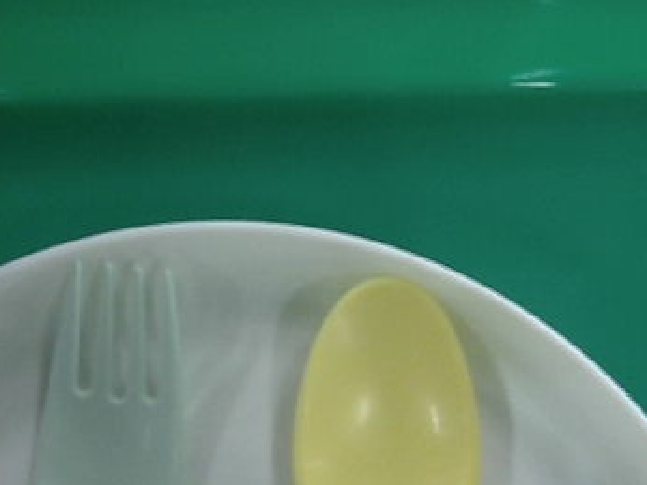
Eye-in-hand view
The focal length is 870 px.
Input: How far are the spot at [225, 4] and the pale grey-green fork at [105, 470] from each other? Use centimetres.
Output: About 8.7 centimetres.
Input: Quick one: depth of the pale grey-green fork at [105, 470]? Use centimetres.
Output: Around 15.9 centimetres.
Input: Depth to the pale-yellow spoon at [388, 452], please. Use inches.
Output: I'd estimate 6.0 inches.
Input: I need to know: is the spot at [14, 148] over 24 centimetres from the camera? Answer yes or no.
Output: no
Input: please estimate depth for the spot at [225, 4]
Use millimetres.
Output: I'd estimate 158 millimetres.
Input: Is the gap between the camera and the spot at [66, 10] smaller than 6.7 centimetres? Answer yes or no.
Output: no
